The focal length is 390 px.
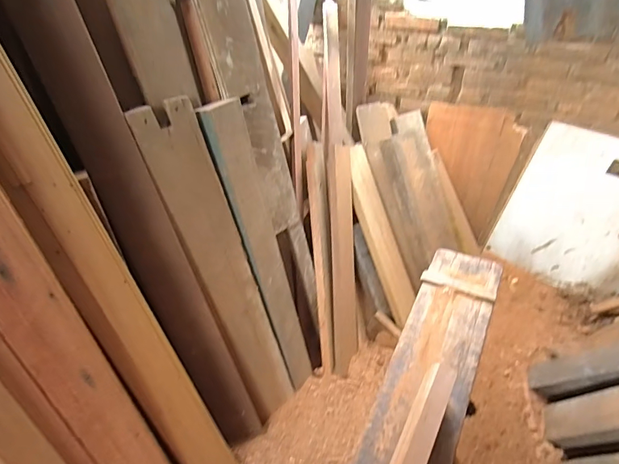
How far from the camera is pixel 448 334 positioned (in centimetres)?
97.3

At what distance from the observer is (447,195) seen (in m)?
1.654

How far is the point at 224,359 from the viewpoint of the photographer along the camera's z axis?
3.369ft

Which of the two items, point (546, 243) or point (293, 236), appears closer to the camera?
point (293, 236)

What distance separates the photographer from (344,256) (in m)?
1.382

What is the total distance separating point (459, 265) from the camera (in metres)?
1.130

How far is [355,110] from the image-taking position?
1.558 meters

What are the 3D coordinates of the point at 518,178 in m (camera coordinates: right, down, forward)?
(0.854, -0.220, 1.609)

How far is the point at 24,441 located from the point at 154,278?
1.202 feet

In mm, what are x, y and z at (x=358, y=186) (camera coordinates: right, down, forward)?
(181, -168, 1446)

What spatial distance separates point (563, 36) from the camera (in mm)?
1297

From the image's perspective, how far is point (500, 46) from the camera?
4.669 ft

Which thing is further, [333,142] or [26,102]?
[333,142]

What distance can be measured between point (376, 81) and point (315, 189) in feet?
2.352

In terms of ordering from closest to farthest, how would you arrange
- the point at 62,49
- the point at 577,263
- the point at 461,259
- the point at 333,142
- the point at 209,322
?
the point at 62,49 → the point at 209,322 → the point at 461,259 → the point at 333,142 → the point at 577,263

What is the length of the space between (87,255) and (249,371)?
1.835 feet

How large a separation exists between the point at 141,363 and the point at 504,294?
1.470m

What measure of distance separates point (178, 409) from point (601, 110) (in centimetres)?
167.4

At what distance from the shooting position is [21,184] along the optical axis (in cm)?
64.3

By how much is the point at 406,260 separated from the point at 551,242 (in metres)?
0.670

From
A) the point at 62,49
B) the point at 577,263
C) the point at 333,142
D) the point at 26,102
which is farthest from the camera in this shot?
the point at 577,263

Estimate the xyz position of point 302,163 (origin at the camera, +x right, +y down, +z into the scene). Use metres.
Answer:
(-0.024, -0.230, 1.310)

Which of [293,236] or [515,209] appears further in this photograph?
[515,209]
